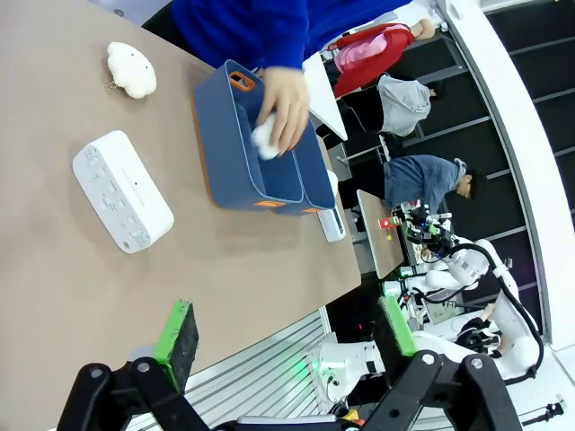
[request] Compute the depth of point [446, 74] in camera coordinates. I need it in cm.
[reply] Its depth is about 369.0 cm.
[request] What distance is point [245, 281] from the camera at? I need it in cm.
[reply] 57.5 cm.
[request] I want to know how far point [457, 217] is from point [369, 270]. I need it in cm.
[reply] Close to 268.0 cm.
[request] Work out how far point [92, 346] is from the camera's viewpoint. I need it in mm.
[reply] Maybe 293 mm.
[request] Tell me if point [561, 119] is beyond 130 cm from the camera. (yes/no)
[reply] Yes.
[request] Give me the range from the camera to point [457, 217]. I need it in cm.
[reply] 409.3 cm.
